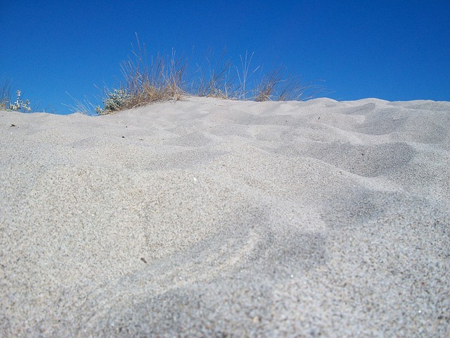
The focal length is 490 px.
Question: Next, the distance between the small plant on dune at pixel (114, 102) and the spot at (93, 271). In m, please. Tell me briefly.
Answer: 2.43 m

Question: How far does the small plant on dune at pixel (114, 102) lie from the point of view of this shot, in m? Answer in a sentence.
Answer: The small plant on dune at pixel (114, 102) sits about 3.90 m away.

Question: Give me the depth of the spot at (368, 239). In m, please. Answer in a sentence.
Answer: The spot at (368, 239) sits about 1.71 m away.

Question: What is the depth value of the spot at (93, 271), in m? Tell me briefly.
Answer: 1.68 m or so.

